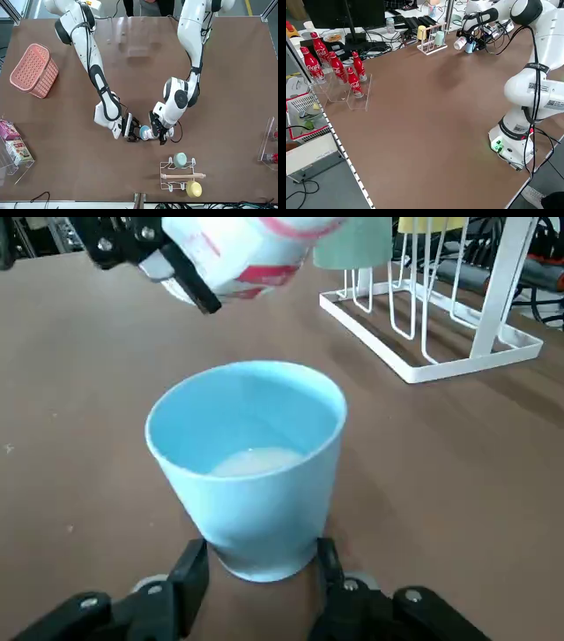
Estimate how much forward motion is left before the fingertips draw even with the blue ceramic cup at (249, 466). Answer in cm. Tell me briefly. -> 1.7cm more.
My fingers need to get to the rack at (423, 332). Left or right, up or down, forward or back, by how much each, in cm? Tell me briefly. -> Looks like 13.2cm right, 12.4cm up and 16.1cm forward.
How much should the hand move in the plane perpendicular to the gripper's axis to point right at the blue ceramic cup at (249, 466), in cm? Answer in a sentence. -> Shift it 0.8cm left and 3.5cm up.
